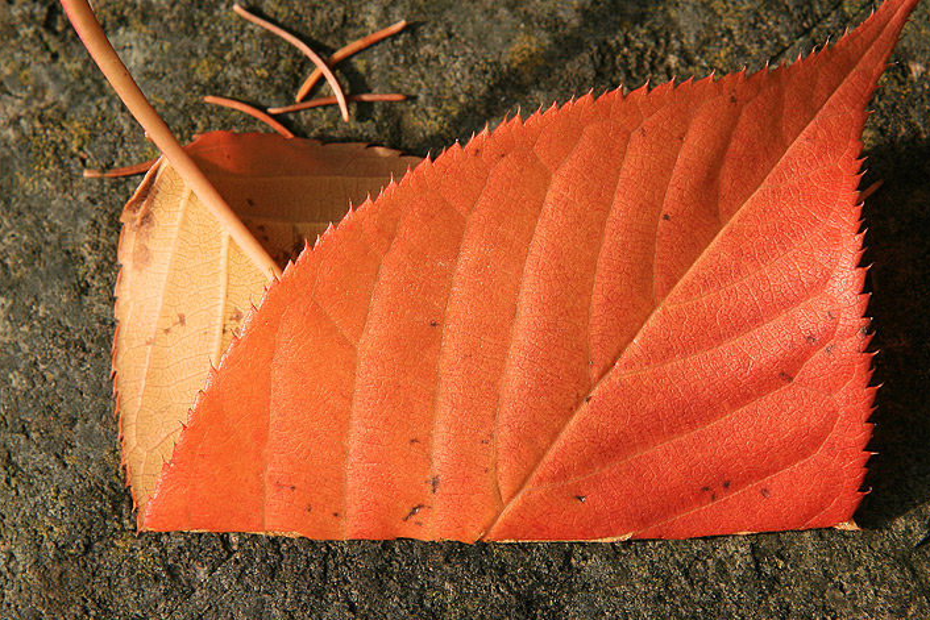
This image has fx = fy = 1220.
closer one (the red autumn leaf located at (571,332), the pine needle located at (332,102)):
red autumn leaf
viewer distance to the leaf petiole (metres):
0.090
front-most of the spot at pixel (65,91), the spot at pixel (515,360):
spot at pixel (515,360)
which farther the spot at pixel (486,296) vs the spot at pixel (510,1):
spot at pixel (510,1)
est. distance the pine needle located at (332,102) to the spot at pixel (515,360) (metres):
0.035
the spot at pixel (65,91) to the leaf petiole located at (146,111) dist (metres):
0.029
